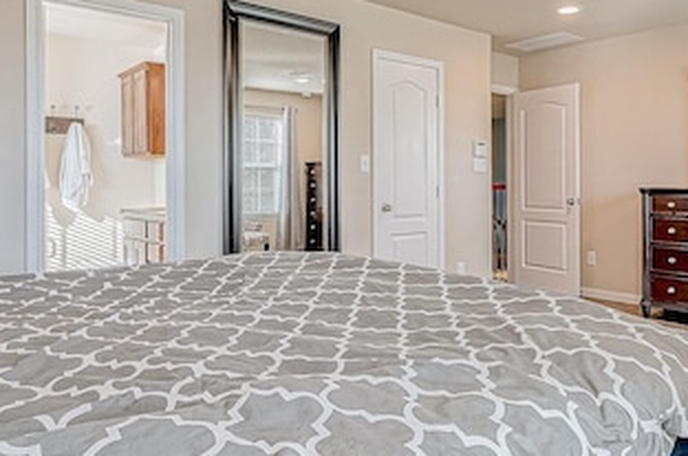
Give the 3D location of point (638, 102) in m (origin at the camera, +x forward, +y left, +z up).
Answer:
(4.70, -2.62, 1.11)

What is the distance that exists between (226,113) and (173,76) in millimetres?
355

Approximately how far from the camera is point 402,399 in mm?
902

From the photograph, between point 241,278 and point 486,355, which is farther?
point 241,278

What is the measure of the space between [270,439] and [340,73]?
351 cm

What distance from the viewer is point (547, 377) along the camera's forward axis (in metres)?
0.98

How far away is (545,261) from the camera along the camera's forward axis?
18.1ft

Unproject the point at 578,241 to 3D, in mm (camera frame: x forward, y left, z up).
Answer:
(5242, -2250, -117)

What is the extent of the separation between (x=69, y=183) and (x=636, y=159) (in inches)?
201

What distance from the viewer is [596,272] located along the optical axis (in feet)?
16.9

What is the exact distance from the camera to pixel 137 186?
214 inches

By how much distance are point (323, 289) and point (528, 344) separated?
0.75 meters

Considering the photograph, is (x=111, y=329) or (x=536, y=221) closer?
(x=111, y=329)

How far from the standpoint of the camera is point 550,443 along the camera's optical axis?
0.84 metres

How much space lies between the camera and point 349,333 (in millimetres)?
1309

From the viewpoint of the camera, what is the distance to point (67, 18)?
177 inches

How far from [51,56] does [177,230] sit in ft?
10.4

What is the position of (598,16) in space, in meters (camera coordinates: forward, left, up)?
(4.20, -2.04, 1.69)

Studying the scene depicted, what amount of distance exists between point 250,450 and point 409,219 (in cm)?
383

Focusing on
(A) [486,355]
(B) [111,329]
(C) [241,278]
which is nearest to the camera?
(A) [486,355]

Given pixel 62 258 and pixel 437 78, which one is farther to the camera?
pixel 62 258

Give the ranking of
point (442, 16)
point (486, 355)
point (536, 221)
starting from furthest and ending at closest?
1. point (536, 221)
2. point (442, 16)
3. point (486, 355)

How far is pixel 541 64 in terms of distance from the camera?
5519 mm
